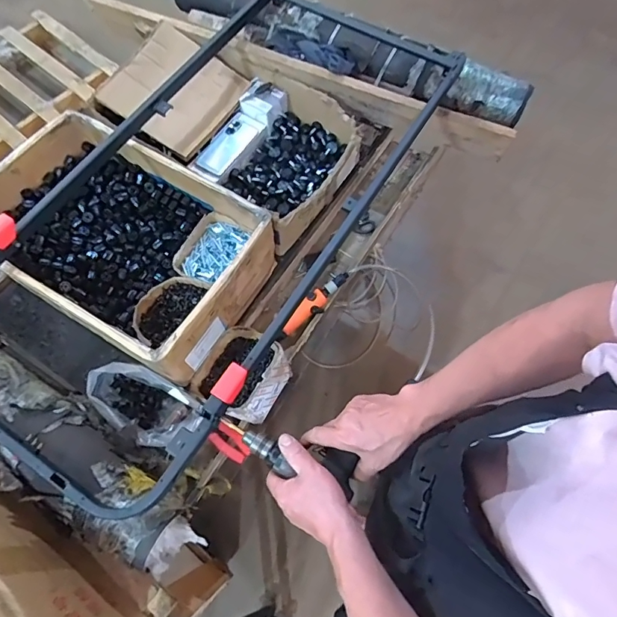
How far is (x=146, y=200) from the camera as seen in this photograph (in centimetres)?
96.0

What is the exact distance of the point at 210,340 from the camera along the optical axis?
831 mm

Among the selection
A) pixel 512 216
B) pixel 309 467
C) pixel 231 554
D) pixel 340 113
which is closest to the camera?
pixel 309 467

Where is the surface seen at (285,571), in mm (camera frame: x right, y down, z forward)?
(-69, 797, 1327)

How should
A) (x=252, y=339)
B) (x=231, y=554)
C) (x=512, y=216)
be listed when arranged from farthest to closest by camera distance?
(x=512, y=216) → (x=231, y=554) → (x=252, y=339)

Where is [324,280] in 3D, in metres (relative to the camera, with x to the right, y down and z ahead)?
(0.037, -0.064, 1.004)

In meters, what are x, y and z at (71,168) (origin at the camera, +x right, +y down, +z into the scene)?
(-0.536, -0.317, 0.992)

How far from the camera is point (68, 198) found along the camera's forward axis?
3.116ft

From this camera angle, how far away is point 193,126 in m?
1.011

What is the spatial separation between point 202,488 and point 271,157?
29.03 inches

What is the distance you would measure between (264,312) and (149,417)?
0.322 m

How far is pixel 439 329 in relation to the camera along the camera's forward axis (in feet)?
5.123

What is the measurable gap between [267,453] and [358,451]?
5.01 inches

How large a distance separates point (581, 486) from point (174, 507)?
544mm

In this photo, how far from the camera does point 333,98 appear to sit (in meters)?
0.982

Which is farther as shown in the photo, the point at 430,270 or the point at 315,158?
the point at 430,270

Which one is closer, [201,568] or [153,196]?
[153,196]

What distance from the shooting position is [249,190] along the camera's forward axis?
3.267ft

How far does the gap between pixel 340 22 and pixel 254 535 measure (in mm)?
1418

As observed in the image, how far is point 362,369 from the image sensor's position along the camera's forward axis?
1591mm

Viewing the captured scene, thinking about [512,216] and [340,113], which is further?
[512,216]

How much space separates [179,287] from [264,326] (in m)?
0.211

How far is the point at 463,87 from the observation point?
0.955 metres
